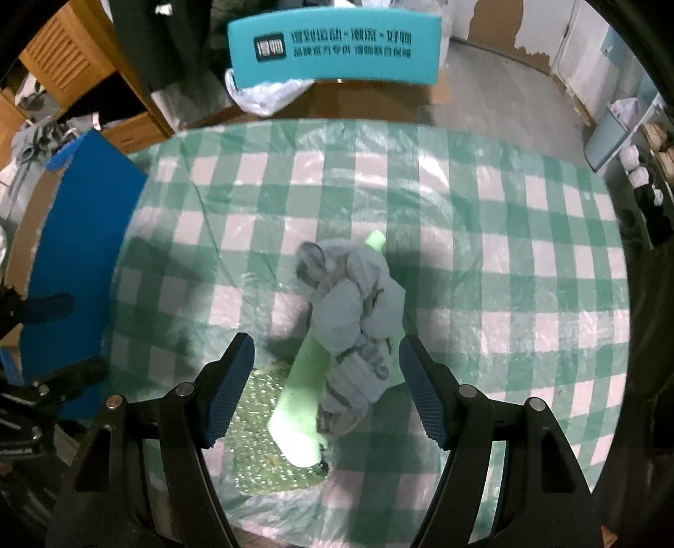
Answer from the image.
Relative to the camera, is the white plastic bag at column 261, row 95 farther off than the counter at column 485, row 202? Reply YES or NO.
YES.
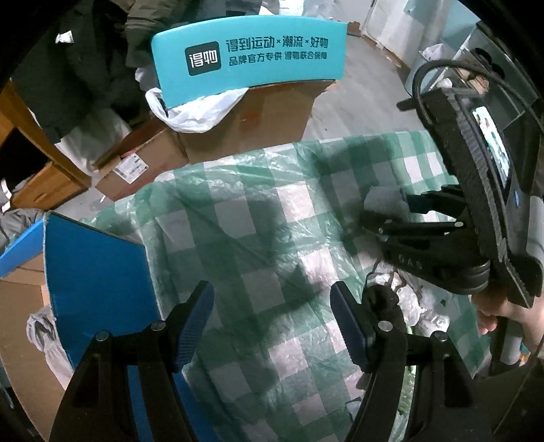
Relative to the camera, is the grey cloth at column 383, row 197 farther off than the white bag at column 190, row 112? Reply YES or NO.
NO.
